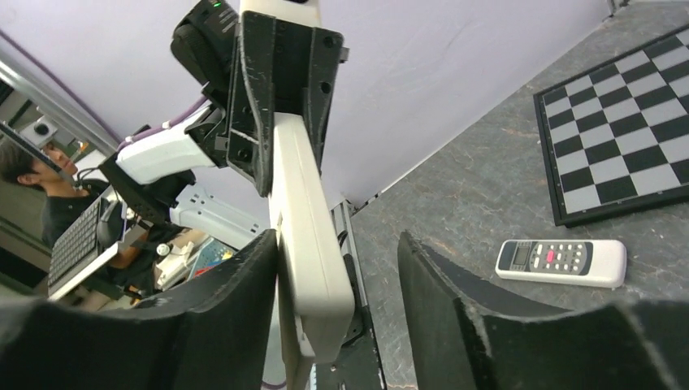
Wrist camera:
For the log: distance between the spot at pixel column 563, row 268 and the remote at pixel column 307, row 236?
0.38 m.
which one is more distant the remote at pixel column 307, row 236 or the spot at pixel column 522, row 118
The spot at pixel column 522, row 118.
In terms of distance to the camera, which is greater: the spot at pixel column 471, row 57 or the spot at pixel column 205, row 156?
The spot at pixel column 471, row 57.
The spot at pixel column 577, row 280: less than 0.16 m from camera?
Nope.
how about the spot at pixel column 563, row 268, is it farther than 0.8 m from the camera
Nope.
